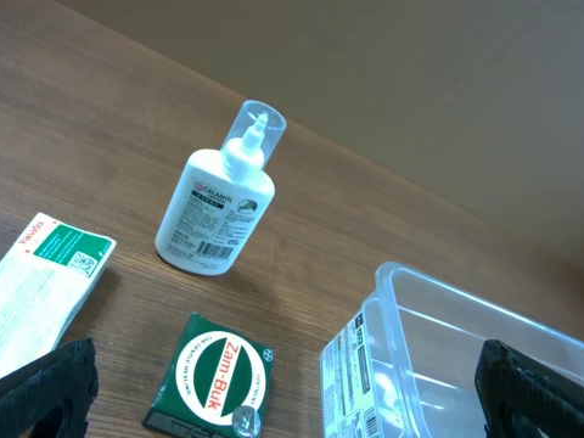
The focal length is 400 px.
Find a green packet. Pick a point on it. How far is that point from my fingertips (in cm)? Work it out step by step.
Where the fingertips would meet: pixel (286, 360), depth ≈ 9.5 cm
Green packet: pixel (219, 371), depth ≈ 23.3 cm
Forward = object depth − fingertip depth = 23.3 − 9.5 = 13.8 cm
Right of the fingertips ≈ -4.1 cm
Down from the fingertips ≈ 5.6 cm
Distance = √(forward² + right² + down²) = √(13.8² + (-4.1)² + 5.6²) = 15.4 cm
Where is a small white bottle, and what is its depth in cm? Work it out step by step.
Position in the image: (224, 192)
Edge pixels: (185, 168), (266, 208)
Apparent size = √((266 − 185)² + (208 − 168)²) = 90 px
Real size ≈ 6.0 cm
Depth = focal length × real size / apparent size = 400 × 6.0 / 90 = 26.7 cm
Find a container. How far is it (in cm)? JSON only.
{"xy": [416, 341], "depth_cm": 31.3}
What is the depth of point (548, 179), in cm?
66.9
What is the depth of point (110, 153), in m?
0.363
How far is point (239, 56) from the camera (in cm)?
56.3
